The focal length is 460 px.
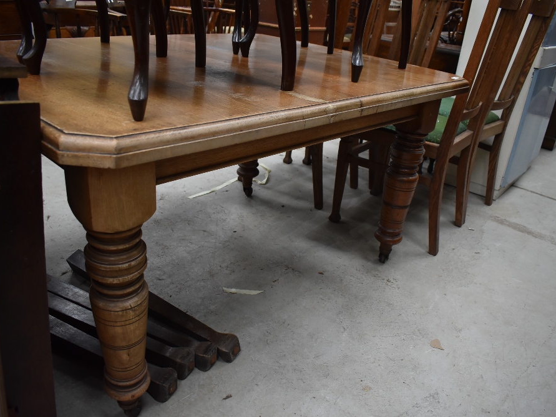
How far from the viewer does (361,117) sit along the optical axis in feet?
4.25

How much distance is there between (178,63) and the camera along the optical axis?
4.44 feet

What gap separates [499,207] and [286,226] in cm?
130

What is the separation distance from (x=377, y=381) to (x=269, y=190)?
4.47 feet

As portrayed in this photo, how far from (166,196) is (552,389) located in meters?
1.78

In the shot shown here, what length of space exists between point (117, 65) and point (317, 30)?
13.2 ft

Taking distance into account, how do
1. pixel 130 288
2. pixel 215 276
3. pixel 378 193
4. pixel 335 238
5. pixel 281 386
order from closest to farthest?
pixel 130 288, pixel 281 386, pixel 215 276, pixel 335 238, pixel 378 193

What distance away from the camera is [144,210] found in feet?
2.79

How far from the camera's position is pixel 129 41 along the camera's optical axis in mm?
1664

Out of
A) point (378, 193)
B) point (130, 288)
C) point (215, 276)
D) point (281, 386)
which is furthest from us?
point (378, 193)

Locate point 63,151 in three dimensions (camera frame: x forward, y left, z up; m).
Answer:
(0.70, 0.33, 0.09)

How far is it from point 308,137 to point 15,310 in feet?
2.41

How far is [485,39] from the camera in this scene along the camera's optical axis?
169 centimetres

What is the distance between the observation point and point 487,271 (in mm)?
1931

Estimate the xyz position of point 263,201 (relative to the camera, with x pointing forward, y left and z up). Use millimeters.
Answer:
(2351, 77, 37)

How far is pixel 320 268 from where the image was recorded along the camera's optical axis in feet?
6.01

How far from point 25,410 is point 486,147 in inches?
94.4

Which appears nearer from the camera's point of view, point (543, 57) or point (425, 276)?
point (425, 276)

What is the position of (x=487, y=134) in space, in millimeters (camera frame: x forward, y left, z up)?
(2274, -1052, 371)

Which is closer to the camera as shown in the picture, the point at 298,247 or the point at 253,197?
the point at 298,247

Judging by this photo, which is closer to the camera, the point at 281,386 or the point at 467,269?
the point at 281,386

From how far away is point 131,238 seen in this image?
88cm

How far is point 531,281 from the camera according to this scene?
1884mm
